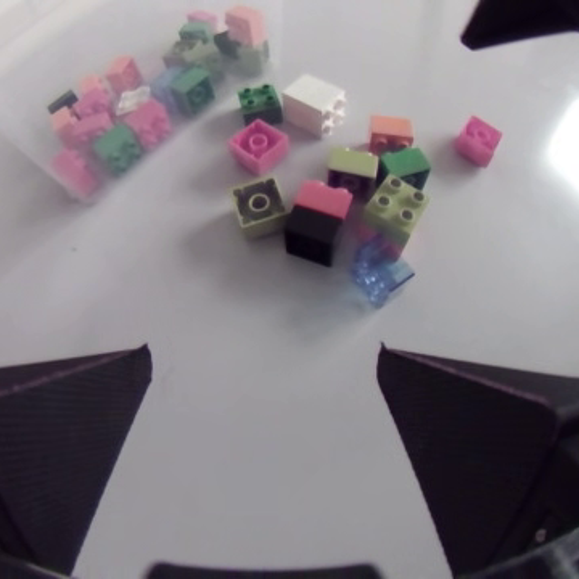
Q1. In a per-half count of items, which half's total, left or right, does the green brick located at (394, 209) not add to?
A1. left

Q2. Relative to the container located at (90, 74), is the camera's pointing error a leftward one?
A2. no

